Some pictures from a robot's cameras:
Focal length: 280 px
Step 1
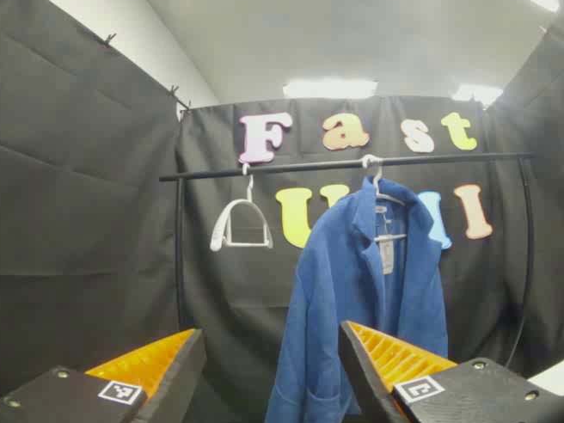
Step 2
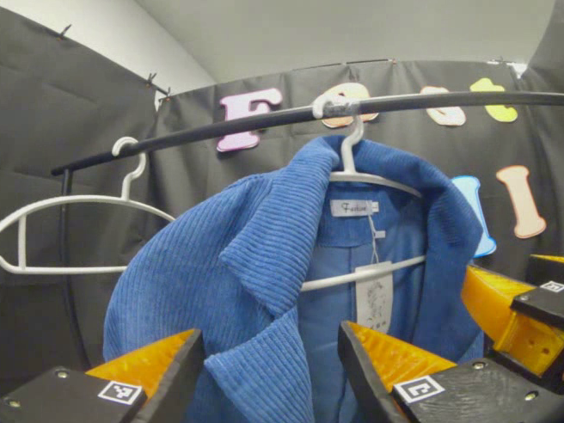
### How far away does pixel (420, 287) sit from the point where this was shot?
25.8 centimetres

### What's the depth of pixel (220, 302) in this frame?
17.2 centimetres

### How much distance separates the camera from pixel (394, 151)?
25.2 centimetres

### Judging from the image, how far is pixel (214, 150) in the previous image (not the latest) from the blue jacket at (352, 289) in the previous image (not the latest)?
118.6 centimetres

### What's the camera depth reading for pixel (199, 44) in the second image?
201.5 centimetres

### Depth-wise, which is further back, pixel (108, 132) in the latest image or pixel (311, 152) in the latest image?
Pixel (108, 132) in the latest image

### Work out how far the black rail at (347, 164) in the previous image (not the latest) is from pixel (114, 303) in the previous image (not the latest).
98.5 centimetres

